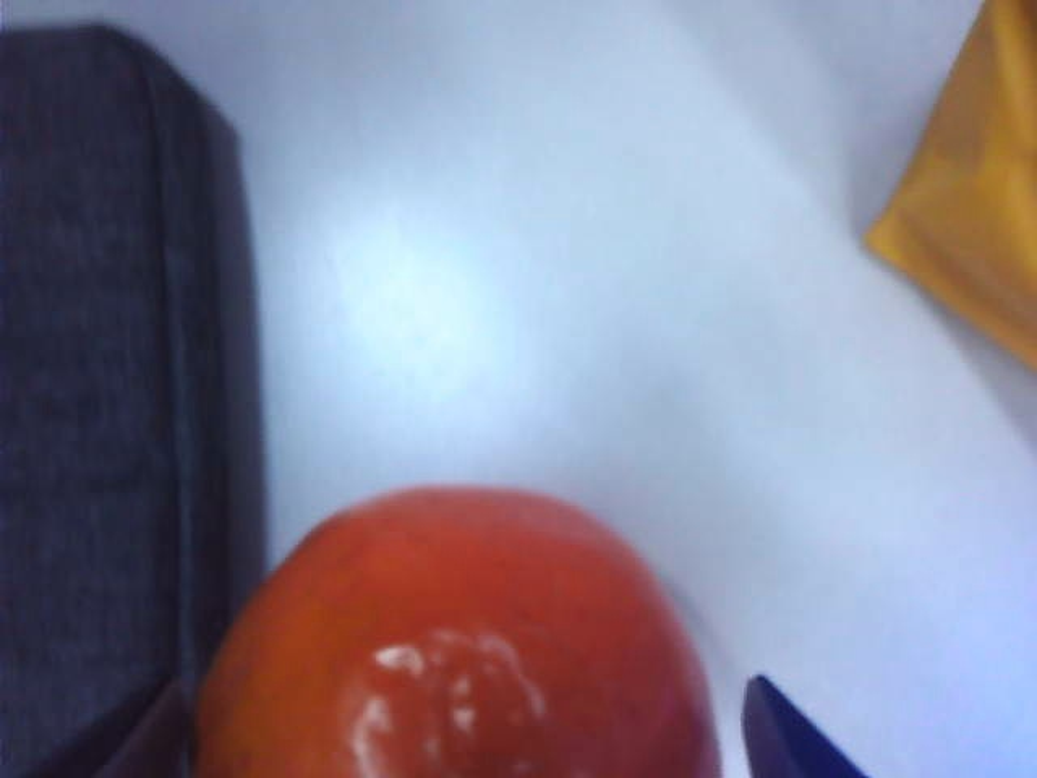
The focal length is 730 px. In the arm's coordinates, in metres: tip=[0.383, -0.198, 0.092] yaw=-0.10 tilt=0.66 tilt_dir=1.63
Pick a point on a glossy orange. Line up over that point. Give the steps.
Glossy orange: pixel (448, 632)
Where the gripper would land: (460, 685)
Gap right in the picture ≈ -0.002 m
Gap up in the picture ≈ 0.008 m
Picture right, in the arm's axes = (cos(yaw), sin(yaw)) = (cos(-0.10), sin(-0.10)) = (0.995, -0.100)
Picture up, in the arm's axes = (-sin(yaw), cos(yaw)) = (0.100, 0.995)
Move = gap right * picture right + gap up * picture up = -0.002 * (0.995, -0.100) + 0.008 * (0.100, 0.995) = (-0.001, 0.008) m
Target = tip + move = (0.383, -0.198) + (-0.001, 0.008) = (0.382, -0.190) m
Distance to move = sqrt((-0.001)^2 + 0.008^2) = 0.008 m
Lined up to begin with (within 0.02 m)? 0.008 < 0.02, so yes
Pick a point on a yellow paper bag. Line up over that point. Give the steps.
Yellow paper bag: pixel (956, 227)
Where the gripper would land: (460, 685)
Gap right in the picture ≈ 0.077 m
Gap up in the picture ≈ 0.073 m
Picture right, in the arm's axes = (cos(yaw), sin(yaw)) = (cos(-0.10), sin(-0.10)) = (0.995, -0.100)
Picture up, in the arm's axes = (-sin(yaw), cos(yaw)) = (0.100, 0.995)
Move = gap right * picture right + gap up * picture up = 0.077 * (0.995, -0.100) + 0.073 * (0.100, 0.995) = (0.084, 0.065) m
Target = tip + move = (0.383, -0.198) + (0.084, 0.065) = (0.467, -0.133) m
Distance to move = sqrt(0.084^2 + 0.065^2) = 0.106 m
Lined up to begin with (within 0.02 m)? 0.106 >= 0.02, so no
